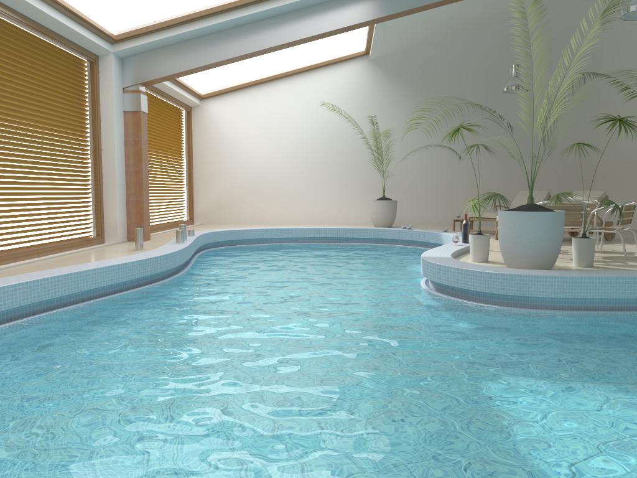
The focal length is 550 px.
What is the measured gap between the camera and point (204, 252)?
10.1 meters

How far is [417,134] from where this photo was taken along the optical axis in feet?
45.6

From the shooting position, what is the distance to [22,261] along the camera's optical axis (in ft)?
22.0

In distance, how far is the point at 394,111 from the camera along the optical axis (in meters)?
13.9

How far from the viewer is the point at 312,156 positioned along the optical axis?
14085mm

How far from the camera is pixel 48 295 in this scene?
499 centimetres

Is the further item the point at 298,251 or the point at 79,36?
the point at 298,251

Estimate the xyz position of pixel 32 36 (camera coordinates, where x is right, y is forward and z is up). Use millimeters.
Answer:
(-3834, 7384, 2710)

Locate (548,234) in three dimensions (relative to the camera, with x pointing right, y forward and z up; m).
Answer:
(2.29, 5.49, 0.05)

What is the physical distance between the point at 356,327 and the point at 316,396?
5.16 ft

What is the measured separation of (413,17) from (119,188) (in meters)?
6.60

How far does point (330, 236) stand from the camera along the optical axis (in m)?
11.8

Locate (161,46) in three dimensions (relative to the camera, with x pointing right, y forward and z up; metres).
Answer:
(-2.60, 9.12, 3.17)

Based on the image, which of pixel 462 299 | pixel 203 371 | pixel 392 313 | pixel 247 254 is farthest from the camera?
pixel 247 254

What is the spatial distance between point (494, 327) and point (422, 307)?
914 mm

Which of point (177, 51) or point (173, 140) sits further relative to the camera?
point (173, 140)

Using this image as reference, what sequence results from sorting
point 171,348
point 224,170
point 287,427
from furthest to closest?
point 224,170 > point 171,348 > point 287,427

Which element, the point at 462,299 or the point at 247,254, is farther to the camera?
the point at 247,254

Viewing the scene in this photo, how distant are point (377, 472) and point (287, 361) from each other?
148 centimetres

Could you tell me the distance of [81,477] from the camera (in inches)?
84.0

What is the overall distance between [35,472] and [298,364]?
66.2 inches

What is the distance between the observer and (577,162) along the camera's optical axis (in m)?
13.8

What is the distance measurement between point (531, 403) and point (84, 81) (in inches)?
335
